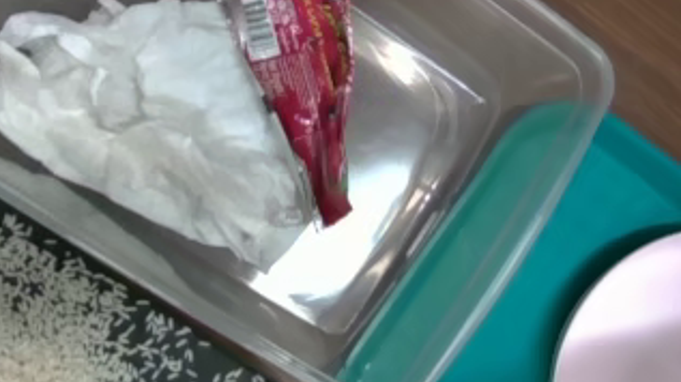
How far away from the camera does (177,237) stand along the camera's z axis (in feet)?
1.20

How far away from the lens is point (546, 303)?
416 millimetres

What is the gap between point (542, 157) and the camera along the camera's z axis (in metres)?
0.32

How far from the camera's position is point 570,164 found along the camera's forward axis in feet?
1.00

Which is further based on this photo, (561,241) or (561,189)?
(561,241)

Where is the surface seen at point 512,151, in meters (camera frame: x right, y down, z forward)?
(0.090, -0.021, 0.386)

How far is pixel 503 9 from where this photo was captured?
1.014 feet

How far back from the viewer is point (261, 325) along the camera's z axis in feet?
1.21

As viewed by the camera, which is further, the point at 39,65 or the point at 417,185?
the point at 417,185

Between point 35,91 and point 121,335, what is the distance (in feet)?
0.45

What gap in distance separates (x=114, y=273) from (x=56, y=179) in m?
0.06

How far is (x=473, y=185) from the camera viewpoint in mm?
392

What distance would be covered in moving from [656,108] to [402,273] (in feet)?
0.59

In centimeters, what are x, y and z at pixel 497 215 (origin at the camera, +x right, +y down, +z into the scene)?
(7.4, 1.2, 34.4)

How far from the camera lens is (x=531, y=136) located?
36.8 cm

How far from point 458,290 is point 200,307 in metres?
0.12

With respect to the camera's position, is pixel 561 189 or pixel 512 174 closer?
pixel 561 189

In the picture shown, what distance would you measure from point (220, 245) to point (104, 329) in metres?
0.08

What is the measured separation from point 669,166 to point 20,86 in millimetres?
352

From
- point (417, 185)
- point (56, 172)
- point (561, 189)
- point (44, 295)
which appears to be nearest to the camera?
point (561, 189)

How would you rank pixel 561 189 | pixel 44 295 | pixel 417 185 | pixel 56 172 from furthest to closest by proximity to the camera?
1. pixel 417 185
2. pixel 44 295
3. pixel 56 172
4. pixel 561 189

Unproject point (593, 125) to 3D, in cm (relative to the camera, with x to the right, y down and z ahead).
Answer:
(10.4, -2.7, 30.6)

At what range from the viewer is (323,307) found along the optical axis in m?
0.39
